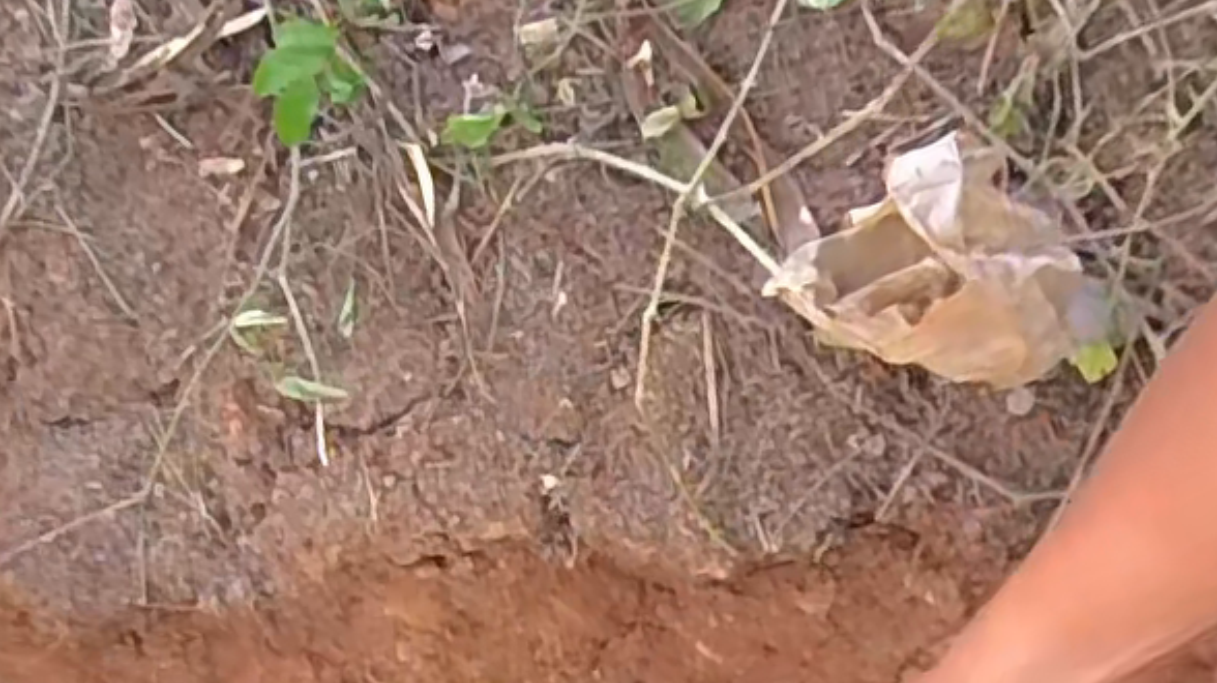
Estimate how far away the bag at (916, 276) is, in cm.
62.4
